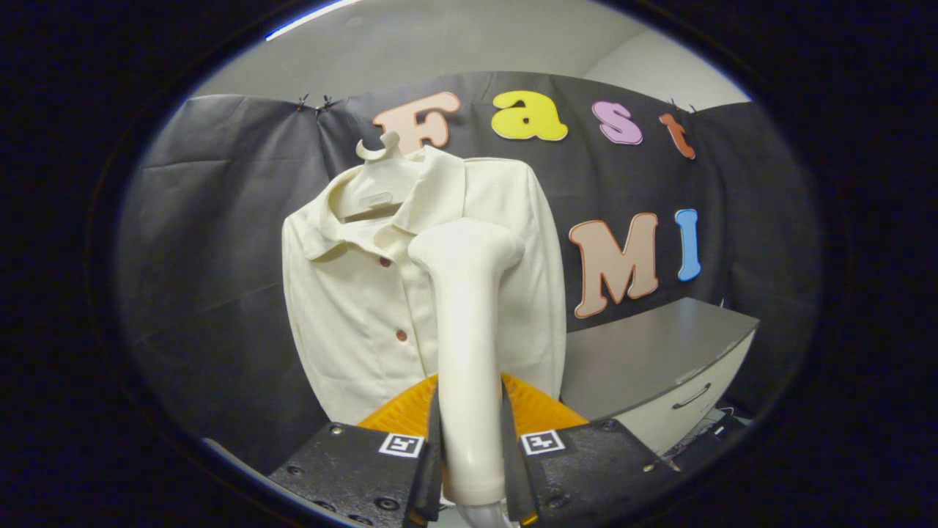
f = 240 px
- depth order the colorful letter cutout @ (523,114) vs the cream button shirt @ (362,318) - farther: The colorful letter cutout
